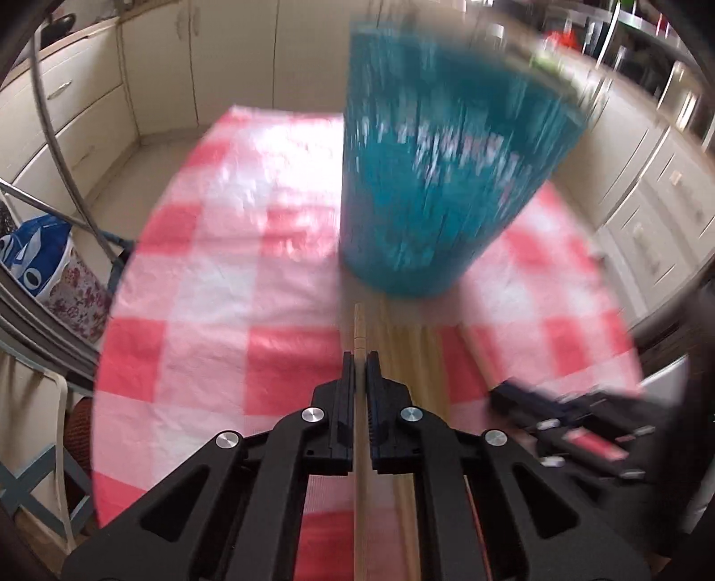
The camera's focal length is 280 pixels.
Out of the basket seen at (447, 188) and point (584, 260), which one is the farther away?

Point (584, 260) sits farther back.

Tell me the distance from the viewpoint to point (396, 193). Measure in cm.

12.0 cm, roughly.

Estimate how far from the lens point (453, 263) is. Measure in cm.

Close to 15.5 cm.

What is the distance between point (584, 260) and the basket seen at (447, 188), measured point to point? Measure in cm.

Just about 30.5 cm.

What is the depth value of point (415, 351)? Measure in cm.

The camera is 17.3 cm from point (415, 351).

Estimate depth: point (368, 159). Measure in cm.

About 11.7 cm from the camera.

Point (476, 423) further away than point (300, 448)?

yes

